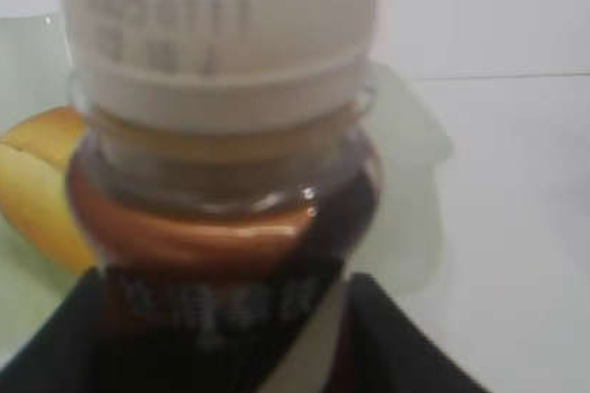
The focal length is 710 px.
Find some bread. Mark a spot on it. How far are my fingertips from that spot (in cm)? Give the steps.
Where the fingertips would meet: at (229, 322), depth ≈ 12.0 cm
Bread: at (28, 159), depth ≈ 25.3 cm
Forward = object depth - fingertip depth = 25.3 - 12.0 = 13.3 cm
Right of the fingertips ≈ -6.9 cm
Down from the fingertips ≈ -2.3 cm
Distance = sqrt(forward^2 + right^2 + down^2) = sqrt(13.3^2 + (-6.9)^2 + (-2.3)^2) = 15.2 cm
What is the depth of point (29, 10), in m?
0.470
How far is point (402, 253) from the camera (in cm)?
29.6
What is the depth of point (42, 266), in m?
0.271
